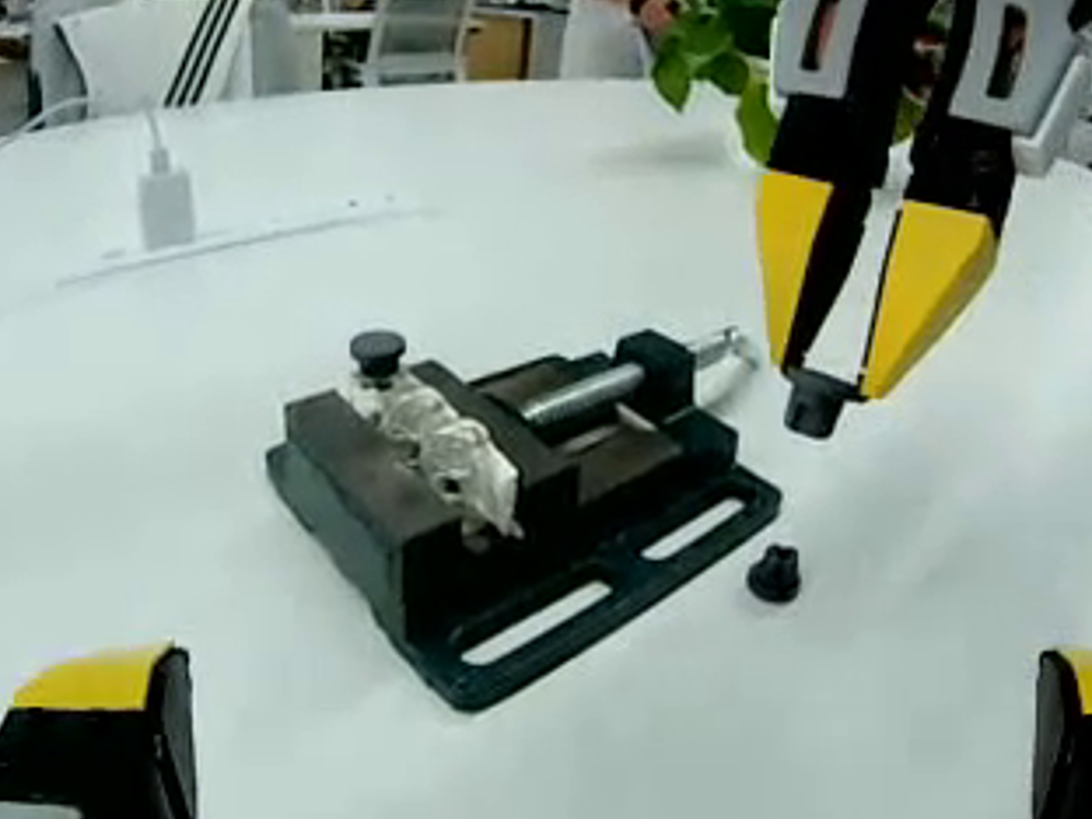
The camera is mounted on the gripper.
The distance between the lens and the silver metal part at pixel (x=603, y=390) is 0.270 m.
